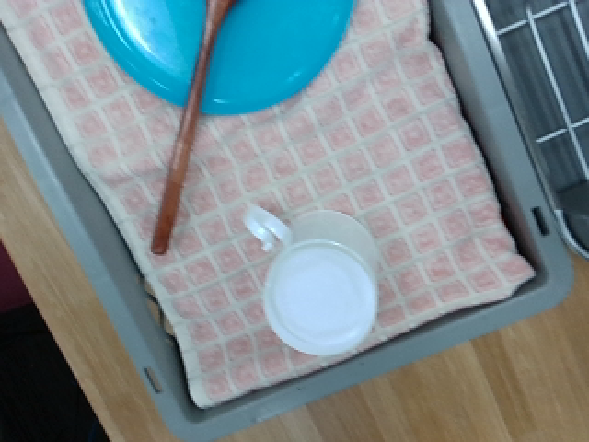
how far behind the spot at (124, 354), depth-wise, is the spot at (6, 299)? No need to be exact. Spell it out.
Answer:
seventeen inches
The spot at (507, 43) is how far from the camera? No need to be exact. Spell it out.
Answer:
seventeen inches
From the camera, how far is the spot at (278, 229)? No need to be exact. Spell it out.
Answer:
fifteen inches
Can you tell how far the spot at (78, 417) is from the camera? No need to be exact. Spell it out.
Answer:
fifty inches
How far into the scene is the spot at (512, 232), counting from the camera? No need to be exact. Spell it out.
Answer:
fifteen inches
Find the distance between the spot at (67, 284) and the camera. No need to be exact. Spell it out.
Answer:
twenty inches
